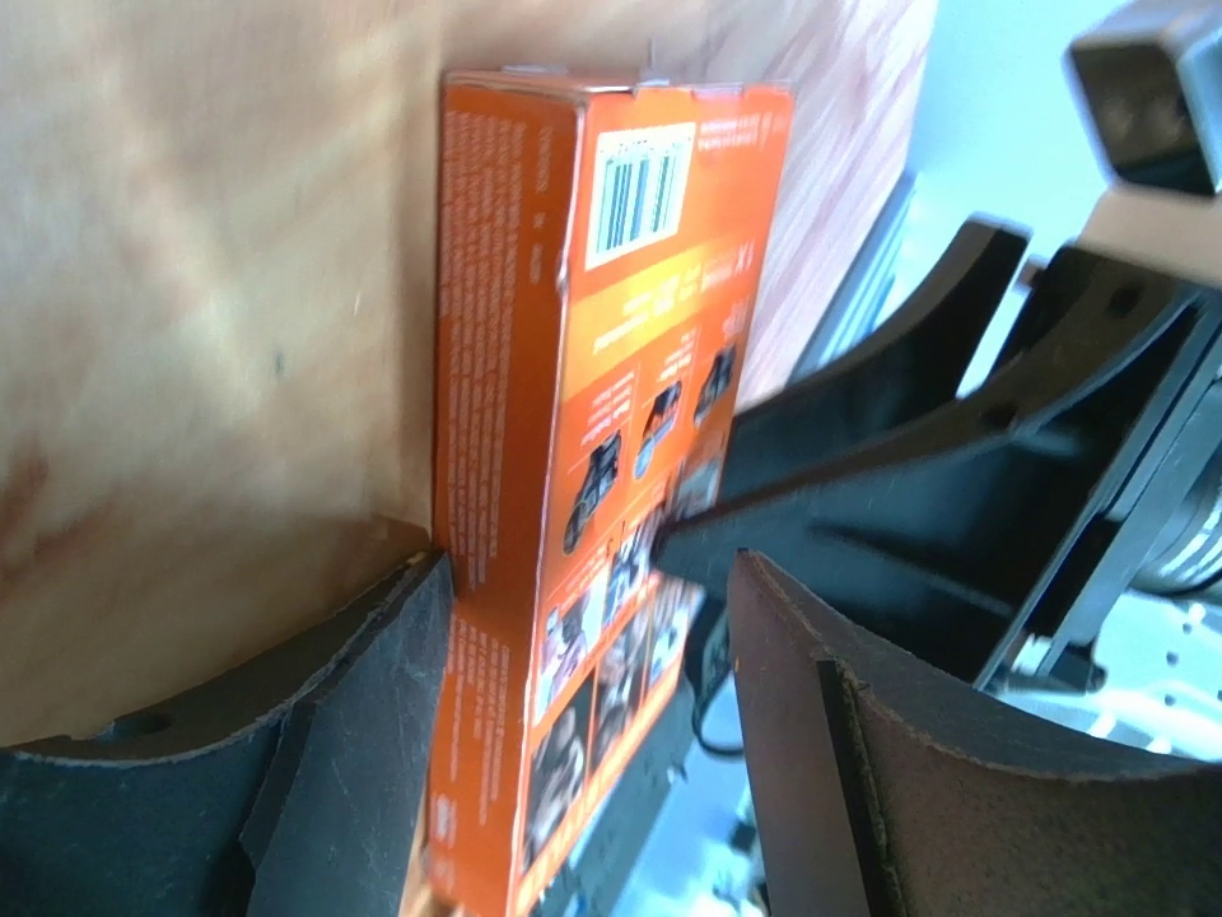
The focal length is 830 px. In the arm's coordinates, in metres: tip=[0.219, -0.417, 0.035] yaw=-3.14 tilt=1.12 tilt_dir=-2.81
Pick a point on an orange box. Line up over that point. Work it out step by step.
Orange box: pixel (606, 176)
Where the gripper would land: (571, 565)
Offset right in the image ≈ 0.005 m
Offset up in the image ≈ 0.069 m
Image right, in the arm's axes = (cos(yaw), sin(yaw)) = (cos(-3.14), sin(-3.14)) = (-1.000, -0.002)
Image up, in the arm's axes = (-sin(yaw), cos(yaw)) = (0.002, -1.000)
Move = offset right * image right + offset up * image up = 0.005 * (-1.000, -0.002) + 0.069 * (0.002, -1.000) = (-0.005, -0.069) m
Goal = tip + move = (0.219, -0.417) + (-0.005, -0.069) = (0.214, -0.486) m
Length of the move = sqrt((-0.005)^2 + (-0.069)^2) = 0.069 m
Lined up already (within 0.02 m)? 0.069 >= 0.02, so no
